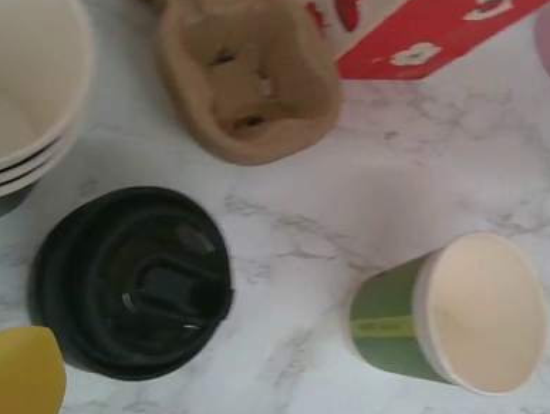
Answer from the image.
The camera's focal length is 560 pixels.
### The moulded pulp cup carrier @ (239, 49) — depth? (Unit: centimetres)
36.8 centimetres

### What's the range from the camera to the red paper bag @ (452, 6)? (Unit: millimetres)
320 millimetres

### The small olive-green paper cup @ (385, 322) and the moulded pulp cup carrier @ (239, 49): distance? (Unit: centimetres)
19.8 centimetres

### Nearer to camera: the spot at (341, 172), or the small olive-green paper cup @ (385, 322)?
the small olive-green paper cup @ (385, 322)

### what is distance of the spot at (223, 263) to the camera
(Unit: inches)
10.9 inches

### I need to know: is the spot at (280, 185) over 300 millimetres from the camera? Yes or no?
yes

